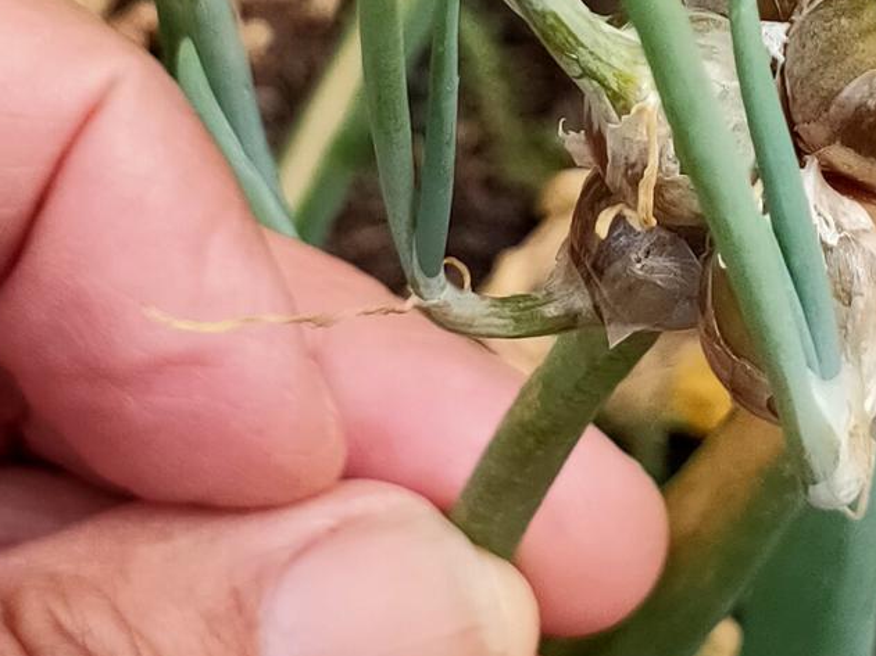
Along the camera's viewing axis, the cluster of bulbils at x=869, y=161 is 6.3 in out.
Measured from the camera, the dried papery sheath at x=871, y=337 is 6.3 in away.
